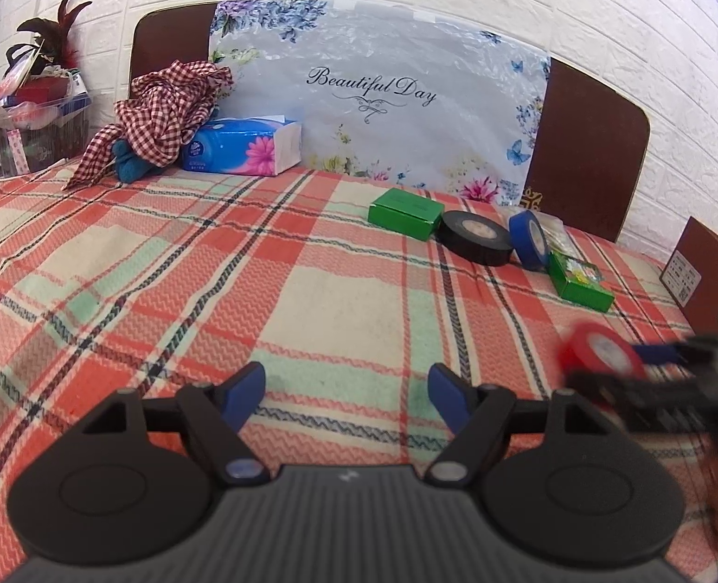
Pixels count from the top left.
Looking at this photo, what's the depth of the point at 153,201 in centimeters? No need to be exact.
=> I'd say 29 centimetres.
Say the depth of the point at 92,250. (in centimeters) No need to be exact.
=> Roughly 21 centimetres.
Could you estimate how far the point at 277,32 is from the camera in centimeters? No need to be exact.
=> Around 37 centimetres.
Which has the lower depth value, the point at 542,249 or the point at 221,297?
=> Should be the point at 221,297.
